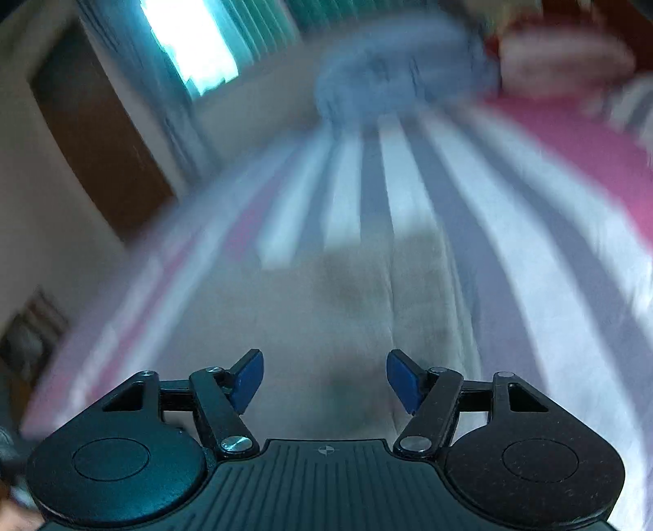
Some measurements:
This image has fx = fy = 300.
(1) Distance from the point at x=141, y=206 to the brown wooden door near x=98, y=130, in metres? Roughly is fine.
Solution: Approx. 0.71 metres.
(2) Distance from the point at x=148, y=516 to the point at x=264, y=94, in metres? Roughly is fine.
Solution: Approx. 1.88 metres.
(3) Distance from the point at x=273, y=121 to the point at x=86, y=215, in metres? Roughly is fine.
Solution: Approx. 1.65 metres.
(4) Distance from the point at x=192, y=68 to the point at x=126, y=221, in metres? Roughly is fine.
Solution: Approx. 1.23 metres.
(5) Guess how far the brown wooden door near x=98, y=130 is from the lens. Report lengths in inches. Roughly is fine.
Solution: Approx. 61 inches.
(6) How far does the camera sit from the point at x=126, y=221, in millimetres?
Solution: Approx. 1973 millimetres.
